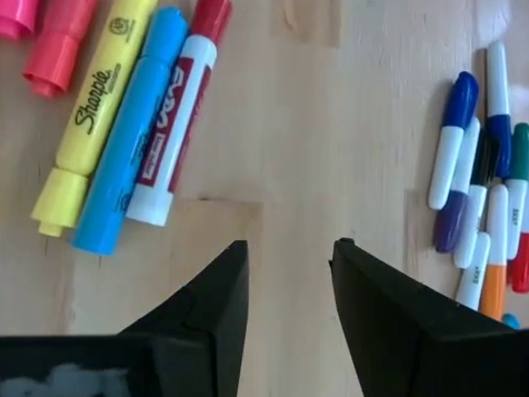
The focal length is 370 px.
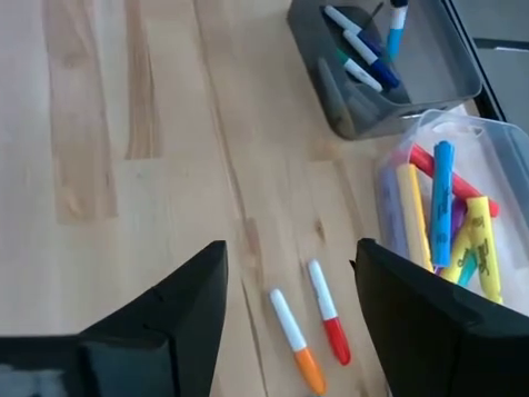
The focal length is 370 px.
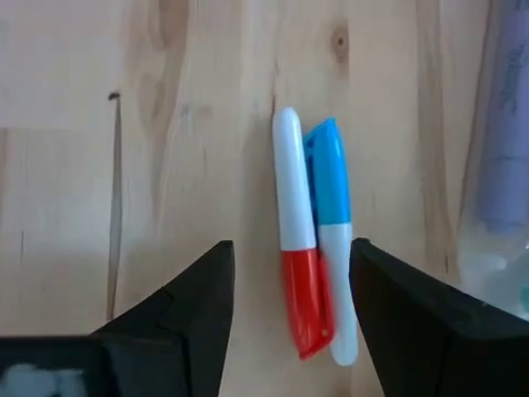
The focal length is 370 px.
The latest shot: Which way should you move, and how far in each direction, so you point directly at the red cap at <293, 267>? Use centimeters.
0.0 centimeters to the left; 1.0 centimeters down.
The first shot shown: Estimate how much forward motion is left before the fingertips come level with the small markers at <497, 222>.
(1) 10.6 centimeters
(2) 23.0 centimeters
1
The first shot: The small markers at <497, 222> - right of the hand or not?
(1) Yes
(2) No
1
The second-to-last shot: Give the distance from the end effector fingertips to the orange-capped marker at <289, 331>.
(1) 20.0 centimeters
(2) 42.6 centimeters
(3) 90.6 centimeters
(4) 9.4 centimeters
1
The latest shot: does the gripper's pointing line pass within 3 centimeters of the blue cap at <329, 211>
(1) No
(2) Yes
2
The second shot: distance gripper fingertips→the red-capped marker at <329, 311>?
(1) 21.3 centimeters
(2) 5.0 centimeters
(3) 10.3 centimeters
1
